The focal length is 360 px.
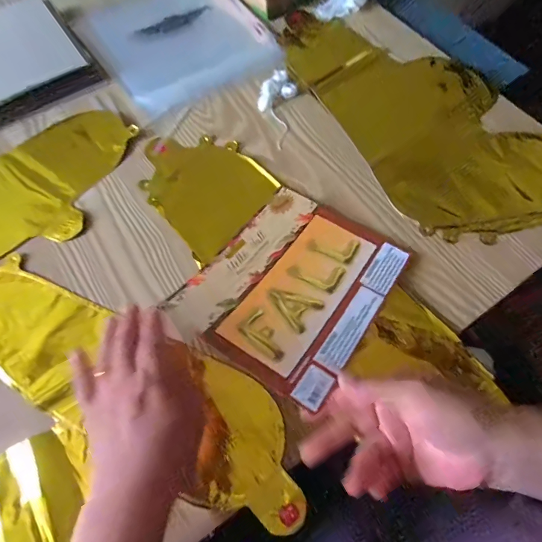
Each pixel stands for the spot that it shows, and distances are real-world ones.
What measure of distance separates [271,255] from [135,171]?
20.3 cm

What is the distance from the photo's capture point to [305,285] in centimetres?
34.2

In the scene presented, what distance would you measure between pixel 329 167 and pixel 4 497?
1.422ft

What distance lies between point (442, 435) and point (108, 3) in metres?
0.76

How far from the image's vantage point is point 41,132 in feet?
1.57

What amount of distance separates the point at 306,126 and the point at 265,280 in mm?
225

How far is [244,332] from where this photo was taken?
0.31 meters

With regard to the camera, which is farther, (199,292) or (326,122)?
(326,122)

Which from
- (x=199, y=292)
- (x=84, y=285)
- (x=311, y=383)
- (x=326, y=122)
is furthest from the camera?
(x=326, y=122)

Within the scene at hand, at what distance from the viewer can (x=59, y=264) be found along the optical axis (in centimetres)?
39.6

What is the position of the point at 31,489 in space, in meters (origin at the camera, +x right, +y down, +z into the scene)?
(-0.194, 0.178, 0.307)

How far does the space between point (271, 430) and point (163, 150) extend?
340mm

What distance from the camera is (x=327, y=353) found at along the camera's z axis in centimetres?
30.0

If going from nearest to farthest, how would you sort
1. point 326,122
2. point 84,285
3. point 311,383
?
point 311,383
point 84,285
point 326,122

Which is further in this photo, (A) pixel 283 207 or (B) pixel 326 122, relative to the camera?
(B) pixel 326 122

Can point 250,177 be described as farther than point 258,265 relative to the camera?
Yes

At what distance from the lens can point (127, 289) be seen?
377 mm

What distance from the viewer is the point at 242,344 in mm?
301

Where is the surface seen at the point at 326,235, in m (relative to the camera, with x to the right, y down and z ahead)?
(0.058, -0.036, 0.373)

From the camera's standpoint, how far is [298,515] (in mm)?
278

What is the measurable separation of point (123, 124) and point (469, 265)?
17.17 inches

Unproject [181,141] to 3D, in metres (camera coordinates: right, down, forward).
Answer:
(-0.108, -0.157, 0.454)

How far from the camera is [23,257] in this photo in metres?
0.40
